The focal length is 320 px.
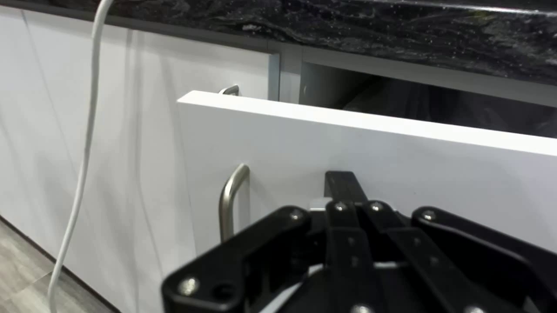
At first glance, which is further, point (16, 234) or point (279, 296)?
point (16, 234)

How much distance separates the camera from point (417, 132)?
0.15 m

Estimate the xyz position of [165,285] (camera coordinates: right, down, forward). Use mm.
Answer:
(-31, 34, 84)

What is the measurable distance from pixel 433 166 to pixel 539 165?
0.04 m

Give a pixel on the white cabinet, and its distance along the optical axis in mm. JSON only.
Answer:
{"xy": [122, 108], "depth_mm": 431}

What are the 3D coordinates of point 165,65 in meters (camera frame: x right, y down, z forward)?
(-0.129, -0.102, 0.356)

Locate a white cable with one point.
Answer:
(89, 130)

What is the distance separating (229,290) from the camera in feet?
0.28

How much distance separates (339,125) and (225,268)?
9.3cm

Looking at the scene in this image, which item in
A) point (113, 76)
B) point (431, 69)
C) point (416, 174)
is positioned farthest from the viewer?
point (113, 76)

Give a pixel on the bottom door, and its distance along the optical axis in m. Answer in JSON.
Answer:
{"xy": [278, 143], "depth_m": 0.172}

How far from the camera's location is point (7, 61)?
0.56 meters

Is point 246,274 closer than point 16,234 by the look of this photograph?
Yes

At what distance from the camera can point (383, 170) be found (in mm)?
164

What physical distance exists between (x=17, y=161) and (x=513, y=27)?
94.4 cm

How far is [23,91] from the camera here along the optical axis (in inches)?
22.58

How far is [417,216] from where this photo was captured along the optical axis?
12.0 centimetres

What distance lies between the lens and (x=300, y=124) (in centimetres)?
16.3

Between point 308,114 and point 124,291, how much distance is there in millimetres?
769

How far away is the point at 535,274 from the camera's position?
0.301 feet
